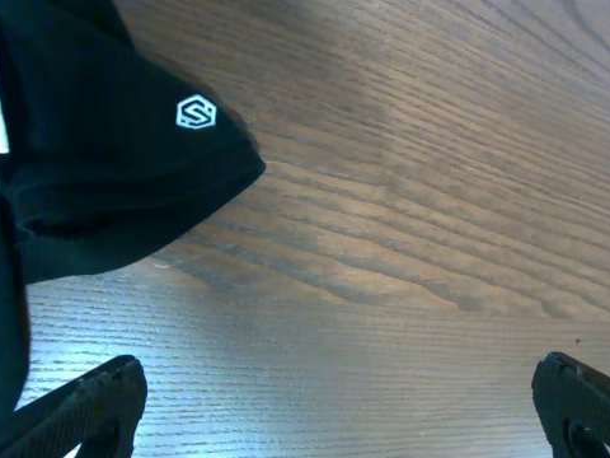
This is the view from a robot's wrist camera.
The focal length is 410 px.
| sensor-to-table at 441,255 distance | 26.0 cm |
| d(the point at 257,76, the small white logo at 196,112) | 4.1 cm |
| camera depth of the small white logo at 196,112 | 19.5 cm |
